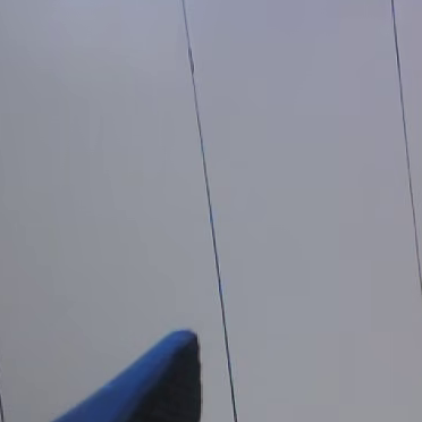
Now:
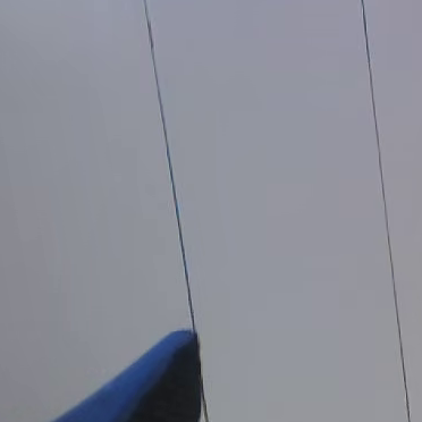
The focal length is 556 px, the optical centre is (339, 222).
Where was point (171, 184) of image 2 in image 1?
[207, 203]
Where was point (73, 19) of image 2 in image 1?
[118, 46]
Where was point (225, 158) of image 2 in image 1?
[259, 178]
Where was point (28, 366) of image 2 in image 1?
[68, 378]
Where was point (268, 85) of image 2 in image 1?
[301, 108]
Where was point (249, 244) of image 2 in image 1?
[280, 262]
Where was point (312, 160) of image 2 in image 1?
[343, 180]
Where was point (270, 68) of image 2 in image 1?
[304, 91]
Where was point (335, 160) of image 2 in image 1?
[365, 180]
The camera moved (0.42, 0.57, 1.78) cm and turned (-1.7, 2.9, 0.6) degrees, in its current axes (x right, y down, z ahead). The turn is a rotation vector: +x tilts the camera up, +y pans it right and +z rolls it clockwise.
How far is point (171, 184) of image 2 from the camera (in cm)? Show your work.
In image 1: (207, 203)
Lens distortion: small
Without the rotation = (207, 203) rotated by (1.7, -2.9, -0.6) degrees = (176, 188)
Parallax in x = 176 - 171 = 5 px, too small to triangulate
Depth ≈ 100.8 cm
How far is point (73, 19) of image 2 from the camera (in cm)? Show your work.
In image 1: (118, 46)
Lens distortion: small
Without the rotation = (118, 46) rotated by (1.7, -2.9, -0.6) degrees = (80, 26)
Parallax in x = 80 - 73 = 7 px, too small to triangulate
Depth ≈ 94.0 cm
